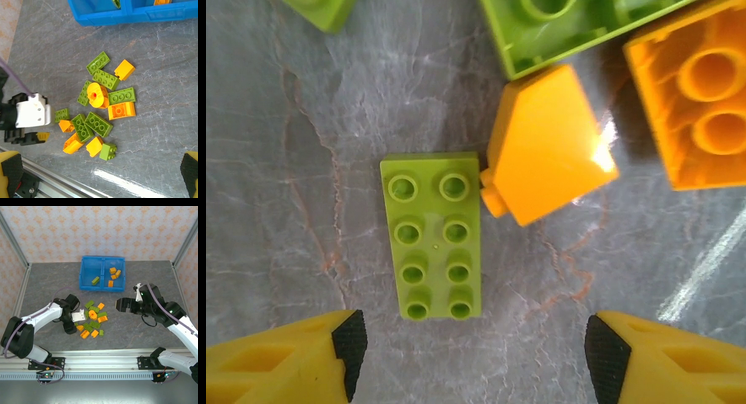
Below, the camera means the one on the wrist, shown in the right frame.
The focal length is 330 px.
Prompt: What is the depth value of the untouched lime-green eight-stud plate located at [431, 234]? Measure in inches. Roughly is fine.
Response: 5 in

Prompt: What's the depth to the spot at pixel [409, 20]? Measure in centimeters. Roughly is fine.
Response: 10 cm

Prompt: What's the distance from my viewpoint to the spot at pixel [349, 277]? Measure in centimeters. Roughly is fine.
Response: 13 cm

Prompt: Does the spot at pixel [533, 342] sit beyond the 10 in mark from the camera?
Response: No

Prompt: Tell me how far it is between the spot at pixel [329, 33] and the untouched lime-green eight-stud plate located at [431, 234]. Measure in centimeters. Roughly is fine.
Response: 7 cm

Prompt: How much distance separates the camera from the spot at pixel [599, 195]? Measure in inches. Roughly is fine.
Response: 5 in

